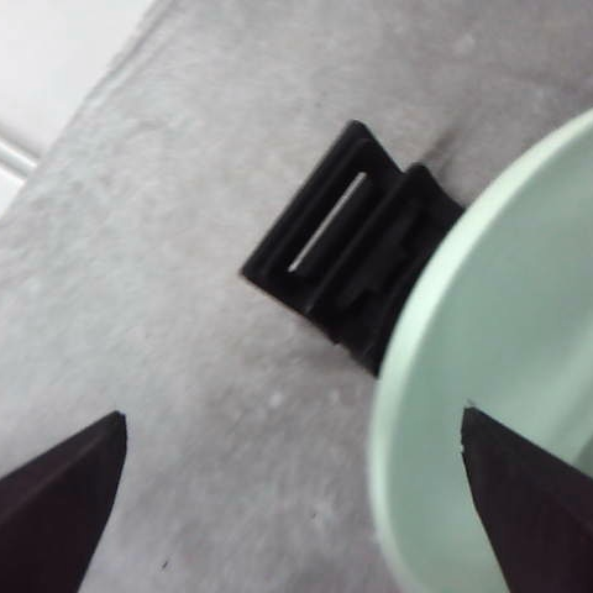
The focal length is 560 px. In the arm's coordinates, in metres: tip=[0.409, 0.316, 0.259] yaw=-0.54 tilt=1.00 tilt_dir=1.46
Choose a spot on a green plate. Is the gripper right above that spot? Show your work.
Green plate: at (540, 315)
Spot straight below the gripper: (390, 468)
Gap right in the picture ~ 0.043 m
Gap up in the picture ~ 0.055 m
Picture right, in the arm's axes = (cos(yaw), sin(yaw)) = (cos(-0.54), sin(-0.54)) = (0.858, -0.514)
Picture up, in the arm's axes = (-sin(yaw), cos(yaw)) = (0.514, 0.858)
Move = gap right * picture right + gap up * picture up = 0.043 * (0.858, -0.514) + 0.055 * (0.514, 0.858) = (0.065, 0.025) m
New position = tip + move = (0.409, 0.316) + (0.065, 0.025) = (0.474, 0.341) m
Distance to move = sqrt(0.065**2 + 0.025**2) = 0.070 m
Lined up (within 0.02 m)? 0.070 >= 0.02, so no
